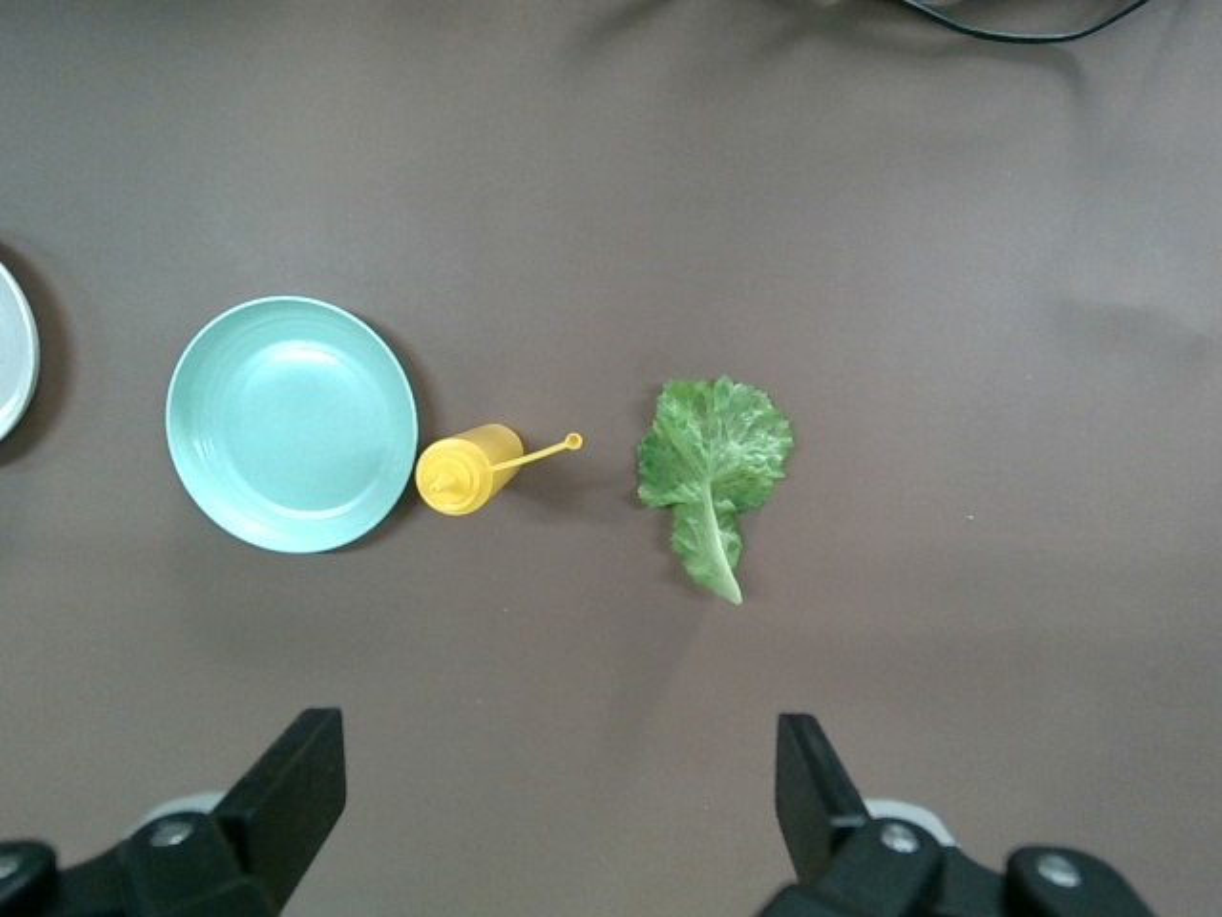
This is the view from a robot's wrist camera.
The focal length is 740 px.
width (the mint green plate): 7.8 inches.
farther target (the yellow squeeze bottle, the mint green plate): The mint green plate.
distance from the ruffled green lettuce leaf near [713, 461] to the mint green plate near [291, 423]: 13.2 inches.
